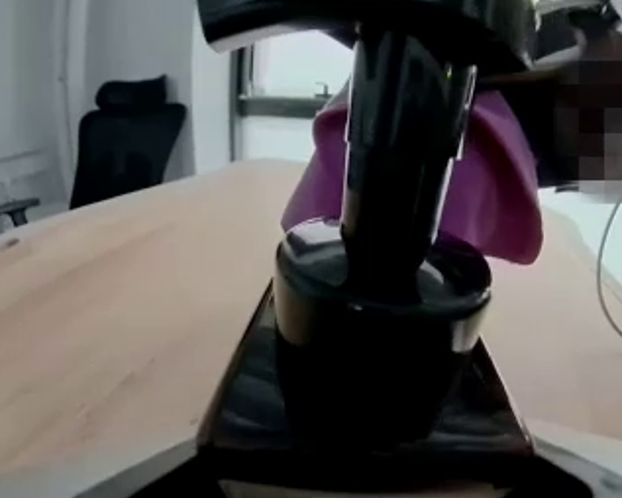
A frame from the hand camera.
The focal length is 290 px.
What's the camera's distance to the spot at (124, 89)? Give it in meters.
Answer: Estimated at 1.195 meters.
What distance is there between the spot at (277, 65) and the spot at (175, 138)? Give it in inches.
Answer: 22.7 inches or so.
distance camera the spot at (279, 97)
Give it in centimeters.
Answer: Depth: 134.2 centimeters.
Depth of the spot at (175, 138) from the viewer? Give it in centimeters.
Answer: About 122.9 centimeters.
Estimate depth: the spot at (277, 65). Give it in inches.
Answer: Somewhere near 52.8 inches.
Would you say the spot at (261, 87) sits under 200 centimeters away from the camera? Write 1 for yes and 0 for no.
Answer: 1
